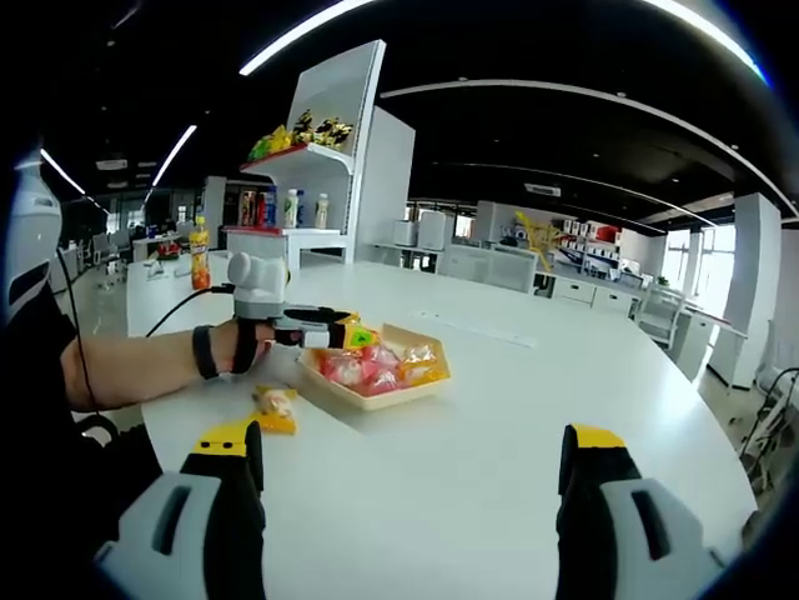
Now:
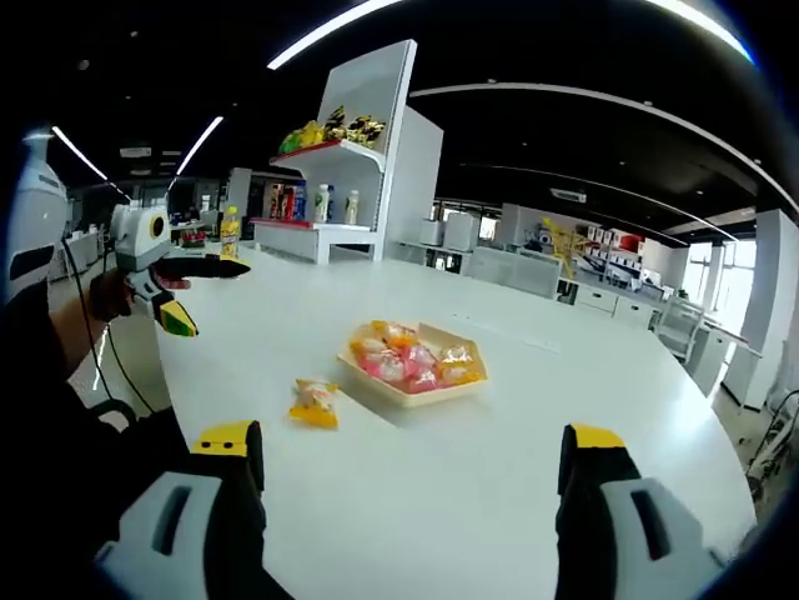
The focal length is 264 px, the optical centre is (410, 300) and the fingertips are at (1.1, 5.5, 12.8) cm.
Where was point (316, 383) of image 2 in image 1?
[274, 389]
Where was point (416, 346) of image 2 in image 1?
[377, 348]
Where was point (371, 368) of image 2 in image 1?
[328, 371]
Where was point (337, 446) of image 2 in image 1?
[298, 452]
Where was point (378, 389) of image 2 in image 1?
[337, 393]
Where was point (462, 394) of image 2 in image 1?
[423, 394]
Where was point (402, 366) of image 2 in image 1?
[360, 369]
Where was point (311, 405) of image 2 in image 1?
[269, 411]
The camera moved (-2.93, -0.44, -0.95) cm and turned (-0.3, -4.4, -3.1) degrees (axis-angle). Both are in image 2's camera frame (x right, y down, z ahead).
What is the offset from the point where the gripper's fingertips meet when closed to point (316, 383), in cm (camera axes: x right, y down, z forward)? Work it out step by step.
Same point in image 1: (274, 389)
Lens distortion: too large to triangulate
Depth by eye ≈ 27.6 cm
Right of the camera ≈ -10.7 cm
Down from the camera ≈ 9.4 cm
From the fingertips = (right, down, depth) − fingertips = (-10.7, 9.4, 27.6) − (1.1, 5.5, 12.8) = (-11.8, 3.9, 14.8) cm
Between the fingers? no
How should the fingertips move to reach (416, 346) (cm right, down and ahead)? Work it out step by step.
Same point in image 1: (377, 348)
Lens distortion: small
Corrected for the turn = (377, 348) rotated by (0.3, 4.4, 3.1) degrees = (395, 345)
Disparity in x = 395 − 416 = -21 px
Pixels from centre = 395 − 410 = -15 px
Depth = (focal length × move right − pixels from centre × move ahead) ÷ disparity = (264 × (-2.93) − (-15) × (-0.95)) ÷ (-21) = (-773.52 − 14.25) ÷ (-21) = -787.77 ÷ (-21) = 37.5 cm
Right of the camera = (x − centre x) × depth ÷ focal length = (416 − 410) × 37.5 ÷ 264 = 0.9 cm
Down from the camera = (y − centre y) × depth ÷ focal length = (346 − 300) × 37.5 ÷ 264 = 6.5 cm
From the fingertips = (right, down, depth) − fingertips = (0.9, 6.5, 37.5) − (1.1, 5.5, 12.8) = (-0.2, 1.0, 24.7) cm
Between the fingers? no
